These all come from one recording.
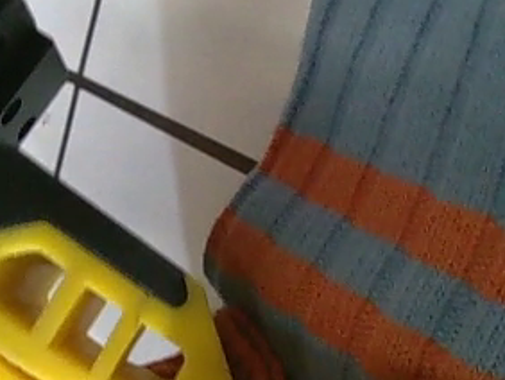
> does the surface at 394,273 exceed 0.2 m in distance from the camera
No.
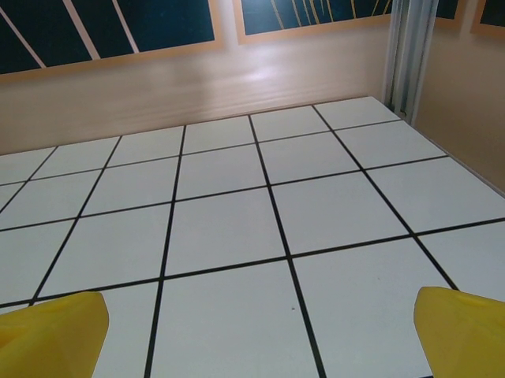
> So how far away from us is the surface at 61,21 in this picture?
0.396 m, roughly.
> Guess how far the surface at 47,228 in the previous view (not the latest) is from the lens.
Somewhere near 0.103 m.
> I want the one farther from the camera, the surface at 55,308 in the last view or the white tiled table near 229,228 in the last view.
The white tiled table near 229,228 in the last view, it's more distant.
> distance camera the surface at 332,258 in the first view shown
0.118 m from the camera.
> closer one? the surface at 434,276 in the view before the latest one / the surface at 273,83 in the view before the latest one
The surface at 434,276 in the view before the latest one is in front.
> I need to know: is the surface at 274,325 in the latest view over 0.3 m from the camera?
No.
